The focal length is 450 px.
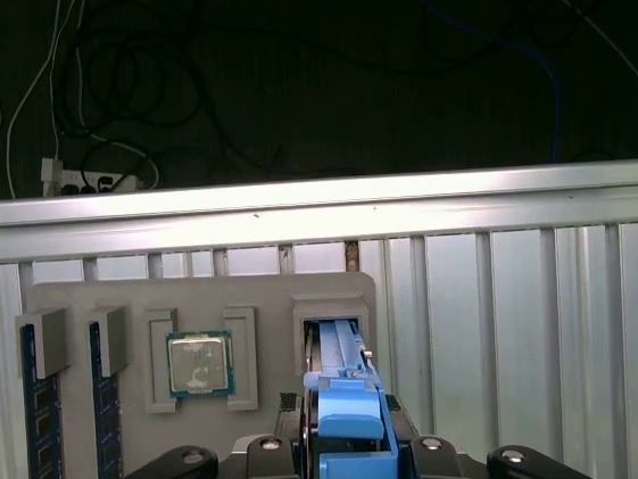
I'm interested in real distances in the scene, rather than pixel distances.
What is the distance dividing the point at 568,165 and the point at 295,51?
0.935m

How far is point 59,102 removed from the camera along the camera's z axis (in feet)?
3.585

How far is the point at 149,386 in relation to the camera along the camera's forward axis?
0.260 metres

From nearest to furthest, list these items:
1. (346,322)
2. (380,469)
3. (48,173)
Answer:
(380,469), (346,322), (48,173)

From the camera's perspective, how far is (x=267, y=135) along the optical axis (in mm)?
1093

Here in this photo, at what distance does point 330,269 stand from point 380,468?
0.555 ft

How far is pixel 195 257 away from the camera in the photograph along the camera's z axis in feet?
0.898

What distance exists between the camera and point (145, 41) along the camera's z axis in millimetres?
1086

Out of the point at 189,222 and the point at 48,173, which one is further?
the point at 48,173

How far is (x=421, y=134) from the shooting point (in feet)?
3.602

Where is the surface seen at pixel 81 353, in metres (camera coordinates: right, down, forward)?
(-0.143, 0.068, 0.267)

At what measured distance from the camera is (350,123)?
1095mm

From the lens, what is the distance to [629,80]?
43.48 inches

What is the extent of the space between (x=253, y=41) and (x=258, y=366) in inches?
39.23

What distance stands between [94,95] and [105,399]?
104.2 cm

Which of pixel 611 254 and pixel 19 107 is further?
pixel 19 107

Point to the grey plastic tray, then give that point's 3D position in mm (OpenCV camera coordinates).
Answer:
(263, 298), at (-33, 35, 267)

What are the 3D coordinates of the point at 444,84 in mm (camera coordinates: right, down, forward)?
(306, -378, 1095)
